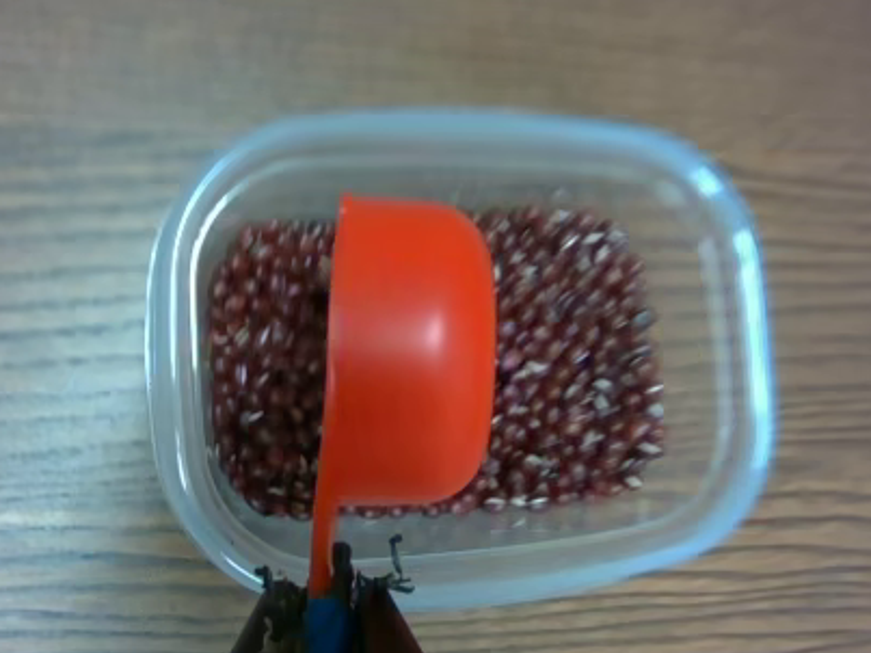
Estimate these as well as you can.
**How much space is there between your fingertips and the bowl at (465, 158)? Use cm. Reply in plain English.**
The separation between the fingertips and the bowl at (465, 158) measures 12.5 centimeters.

